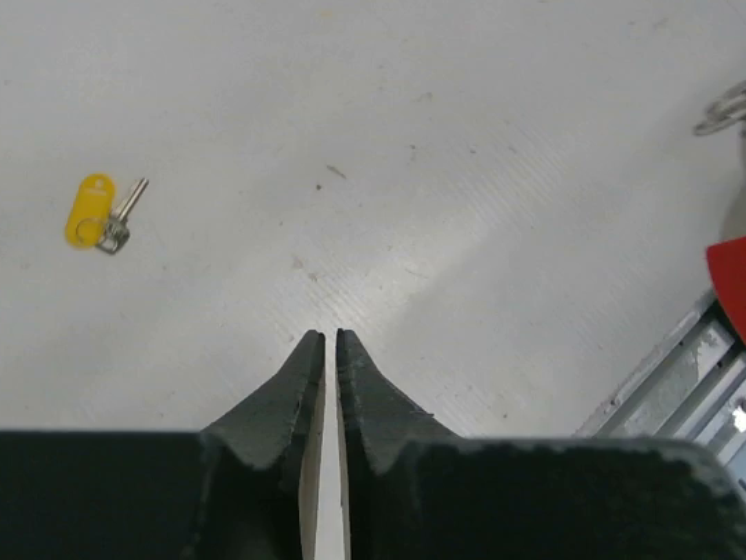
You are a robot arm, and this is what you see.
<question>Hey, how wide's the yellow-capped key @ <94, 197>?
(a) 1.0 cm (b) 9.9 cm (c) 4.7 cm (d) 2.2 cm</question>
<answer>d</answer>
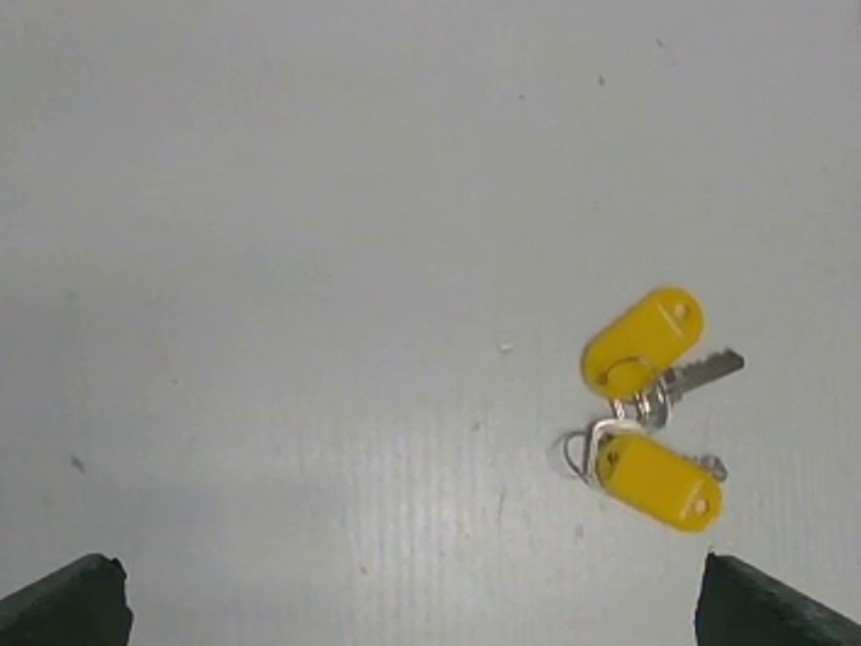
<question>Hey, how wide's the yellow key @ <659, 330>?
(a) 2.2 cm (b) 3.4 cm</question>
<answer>a</answer>
